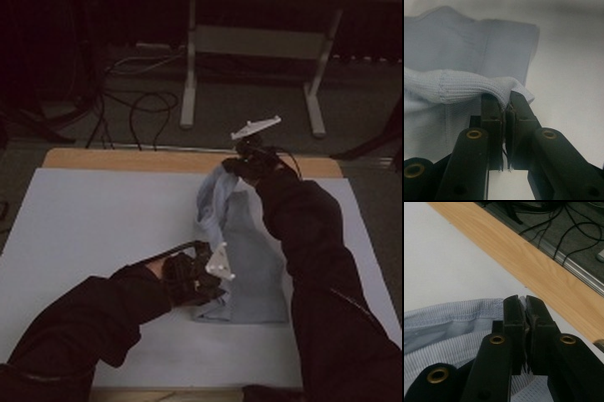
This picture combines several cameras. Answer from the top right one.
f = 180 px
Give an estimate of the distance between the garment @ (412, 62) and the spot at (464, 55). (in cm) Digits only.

6.9

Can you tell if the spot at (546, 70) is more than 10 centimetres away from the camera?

Yes

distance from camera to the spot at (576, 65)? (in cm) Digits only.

23.6

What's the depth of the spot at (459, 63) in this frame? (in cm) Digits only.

22.1

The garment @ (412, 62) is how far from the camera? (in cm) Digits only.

22.1

